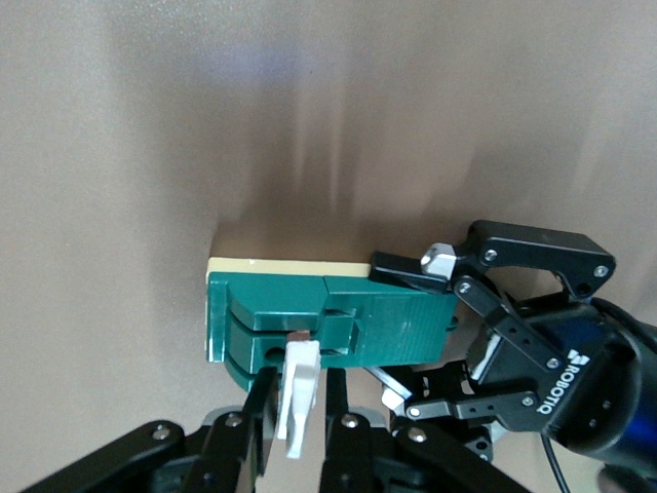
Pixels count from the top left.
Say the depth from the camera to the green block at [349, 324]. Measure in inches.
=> 7 inches.
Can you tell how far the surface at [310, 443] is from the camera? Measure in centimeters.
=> About 25 centimeters from the camera.
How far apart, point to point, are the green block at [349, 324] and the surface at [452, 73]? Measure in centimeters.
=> approx 12 centimeters
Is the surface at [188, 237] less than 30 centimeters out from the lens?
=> yes
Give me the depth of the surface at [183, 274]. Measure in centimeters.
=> 19 centimeters or so.
